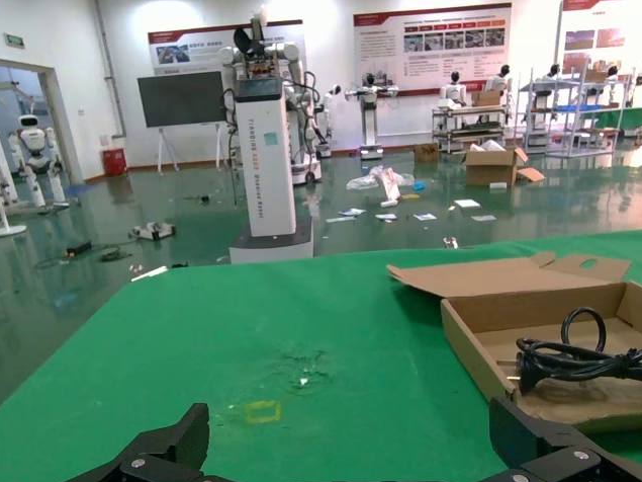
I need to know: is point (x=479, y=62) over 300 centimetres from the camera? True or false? True.
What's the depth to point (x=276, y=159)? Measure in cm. 244.7
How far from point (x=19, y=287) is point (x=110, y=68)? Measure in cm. 483.4
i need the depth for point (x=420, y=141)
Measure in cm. 658.1
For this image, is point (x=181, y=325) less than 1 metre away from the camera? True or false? True.
